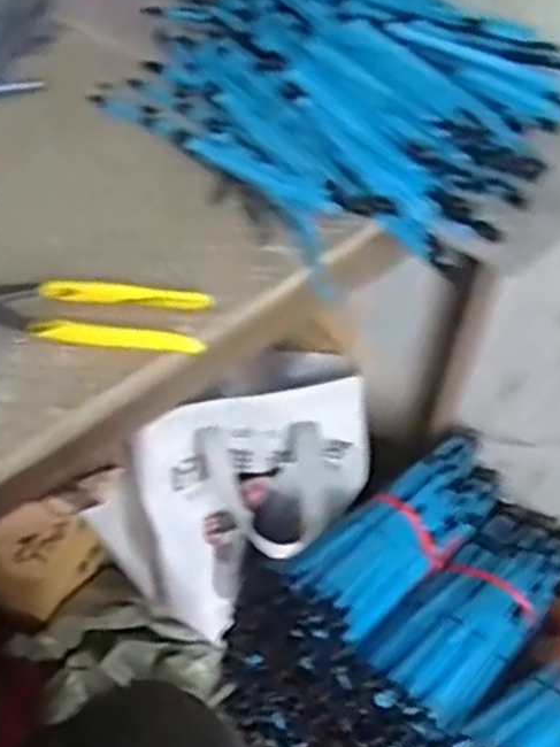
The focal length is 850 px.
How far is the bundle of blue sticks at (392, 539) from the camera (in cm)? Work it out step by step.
Opposite edges: (308, 596), (477, 439)
Physical size ~ 24.7 cm
Size in pixels = sqrt((477 - 308)**2 + (596 - 439)**2) = 231 px
Distance = focal length * physical size / size in pixels = 850 * 24.7 / 231 = 90.9 cm
